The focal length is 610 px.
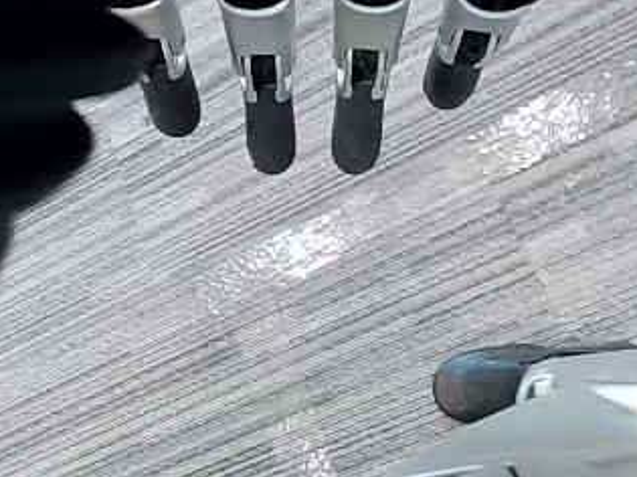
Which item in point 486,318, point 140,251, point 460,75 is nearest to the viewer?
point 460,75

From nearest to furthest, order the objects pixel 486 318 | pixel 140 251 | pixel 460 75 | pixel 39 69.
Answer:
pixel 39 69, pixel 460 75, pixel 486 318, pixel 140 251

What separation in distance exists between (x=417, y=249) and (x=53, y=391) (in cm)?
42.3

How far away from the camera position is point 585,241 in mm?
544

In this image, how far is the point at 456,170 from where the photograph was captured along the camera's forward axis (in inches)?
22.75

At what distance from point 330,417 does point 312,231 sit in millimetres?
176

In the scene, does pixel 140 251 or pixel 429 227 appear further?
pixel 140 251

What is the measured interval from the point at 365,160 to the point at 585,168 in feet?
1.420

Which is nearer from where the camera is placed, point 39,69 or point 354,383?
point 39,69

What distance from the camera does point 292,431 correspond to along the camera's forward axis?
59.9 centimetres

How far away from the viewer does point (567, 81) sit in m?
0.561

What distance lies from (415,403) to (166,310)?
0.269m

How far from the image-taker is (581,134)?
1.815ft

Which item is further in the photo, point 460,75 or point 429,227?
point 429,227

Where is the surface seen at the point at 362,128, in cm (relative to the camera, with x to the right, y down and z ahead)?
(1.2, -3.0, 16.4)

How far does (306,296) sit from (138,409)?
0.214m

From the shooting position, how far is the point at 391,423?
57.5cm

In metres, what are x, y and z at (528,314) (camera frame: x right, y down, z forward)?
(0.187, 0.066, 0.550)

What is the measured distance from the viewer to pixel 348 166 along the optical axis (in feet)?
0.604

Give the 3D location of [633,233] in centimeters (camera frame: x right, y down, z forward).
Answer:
(27.6, -0.6, 53.5)

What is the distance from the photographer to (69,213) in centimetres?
69.7

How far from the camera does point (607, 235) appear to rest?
0.540m

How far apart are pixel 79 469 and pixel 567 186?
1.857 feet
